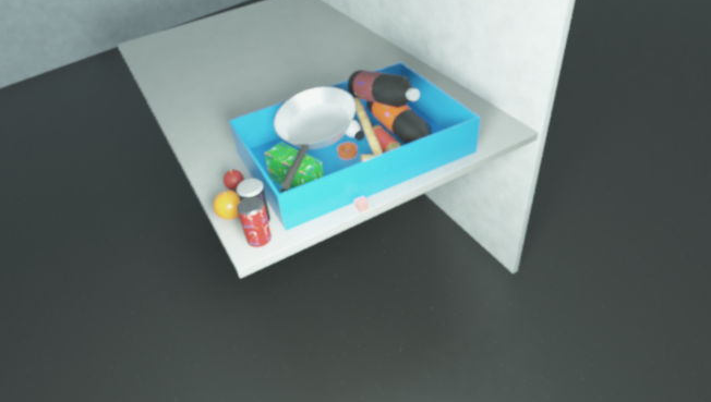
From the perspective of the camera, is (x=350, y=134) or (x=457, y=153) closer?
(x=457, y=153)

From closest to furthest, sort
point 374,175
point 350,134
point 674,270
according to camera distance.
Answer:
point 374,175
point 350,134
point 674,270

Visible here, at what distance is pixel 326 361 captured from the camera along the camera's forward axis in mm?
1746

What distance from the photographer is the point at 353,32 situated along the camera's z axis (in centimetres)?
216.1

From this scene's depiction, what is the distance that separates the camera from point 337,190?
4.318 ft

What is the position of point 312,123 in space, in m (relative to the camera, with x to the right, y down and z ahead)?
(-0.127, -0.228, 1.493)

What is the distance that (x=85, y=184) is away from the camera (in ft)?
8.368

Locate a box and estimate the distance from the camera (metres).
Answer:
(285, 160), 1.372 metres

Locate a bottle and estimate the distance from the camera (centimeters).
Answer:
(382,88), 140.6 centimeters

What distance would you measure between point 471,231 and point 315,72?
888 mm

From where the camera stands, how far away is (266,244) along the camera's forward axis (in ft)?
4.186

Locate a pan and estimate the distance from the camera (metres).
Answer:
(313,122), 1.495 metres

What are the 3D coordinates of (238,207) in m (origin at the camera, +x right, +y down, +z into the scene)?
(-0.280, 0.015, 1.210)

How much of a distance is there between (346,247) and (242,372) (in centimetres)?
64.5

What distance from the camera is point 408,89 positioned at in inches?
53.29

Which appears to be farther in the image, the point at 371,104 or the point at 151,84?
the point at 151,84

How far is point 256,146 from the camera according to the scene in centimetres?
159.3

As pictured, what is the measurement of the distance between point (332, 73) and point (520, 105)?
70.2 cm

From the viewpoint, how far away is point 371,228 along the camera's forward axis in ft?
7.194

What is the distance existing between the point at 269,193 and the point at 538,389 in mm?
1036

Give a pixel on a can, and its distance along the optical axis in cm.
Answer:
[254, 221], 121.1 cm
